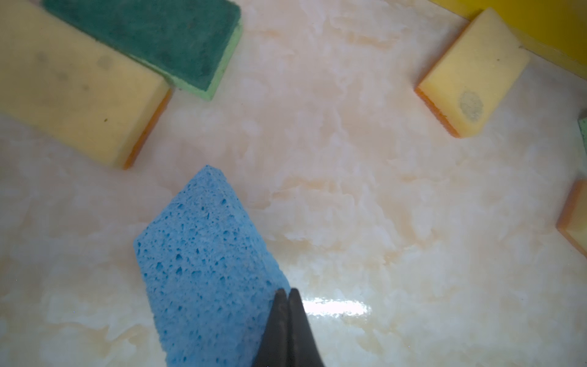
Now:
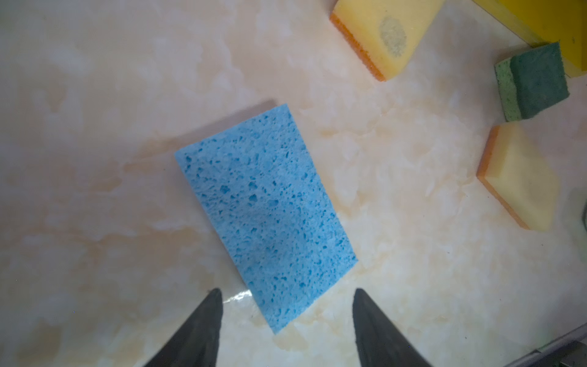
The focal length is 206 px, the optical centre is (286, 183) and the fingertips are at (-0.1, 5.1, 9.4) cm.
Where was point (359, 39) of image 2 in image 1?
[440, 107]
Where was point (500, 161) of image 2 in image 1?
[583, 217]
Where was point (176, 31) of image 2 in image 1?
[308, 106]
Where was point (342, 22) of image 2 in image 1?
[425, 94]
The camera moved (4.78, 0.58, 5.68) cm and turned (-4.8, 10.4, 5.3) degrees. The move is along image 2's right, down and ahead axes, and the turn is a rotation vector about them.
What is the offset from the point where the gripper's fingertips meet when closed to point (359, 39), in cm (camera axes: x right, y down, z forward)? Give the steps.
Same point in image 1: (440, 107)
Lens distortion: small, but non-square pixels can throw off triangulation
Estimated depth ≈ 16.1 cm
Right of the camera ≈ 5.8 cm
Down from the camera ≈ -10.5 cm
From the fingertips = (right, down, depth) - fingertips = (5.8, -10.5, 16.1) - (-0.1, 5.1, 9.4) = (5.9, -15.6, 6.7) cm
Between the fingers? no
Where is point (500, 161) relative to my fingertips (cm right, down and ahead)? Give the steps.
Same point in image 1: (583, 217)
Lens distortion: small, but non-square pixels can throw off triangulation
Estimated depth ≈ 21.6 cm
Right of the camera ≈ 22.6 cm
Down from the camera ≈ -2.2 cm
From the fingertips = (right, down, depth) - fingertips = (22.6, -2.2, 21.6) - (-0.1, 5.1, 9.4) = (22.7, -7.3, 12.2) cm
Between the fingers? no
